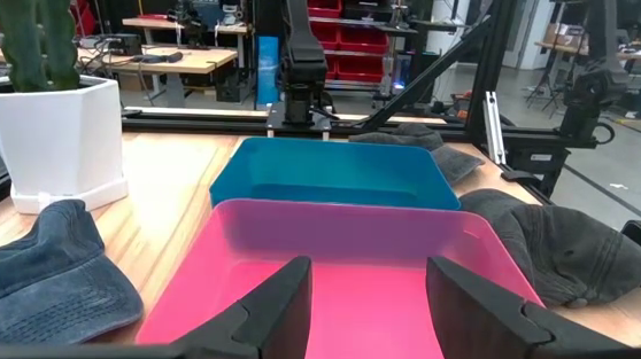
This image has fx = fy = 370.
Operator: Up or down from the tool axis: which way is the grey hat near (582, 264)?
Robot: down
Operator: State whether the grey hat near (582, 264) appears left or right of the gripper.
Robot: right
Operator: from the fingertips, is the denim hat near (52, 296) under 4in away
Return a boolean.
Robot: False
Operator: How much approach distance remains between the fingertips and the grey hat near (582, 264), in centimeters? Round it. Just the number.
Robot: 24
